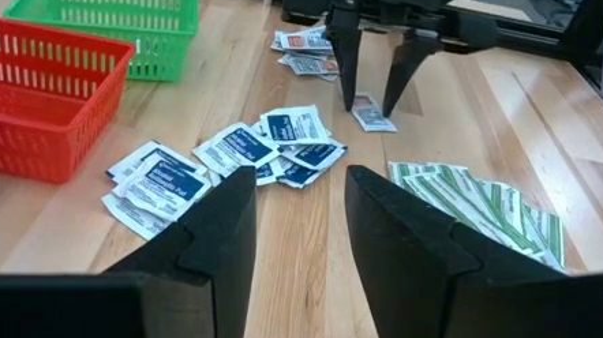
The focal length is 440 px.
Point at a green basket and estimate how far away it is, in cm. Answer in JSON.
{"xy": [138, 11], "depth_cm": 45.7}
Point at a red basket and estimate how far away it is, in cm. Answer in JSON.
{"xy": [29, 78], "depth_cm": 35.5}
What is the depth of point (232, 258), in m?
0.07
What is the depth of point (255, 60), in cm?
46.4
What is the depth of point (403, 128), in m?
0.40
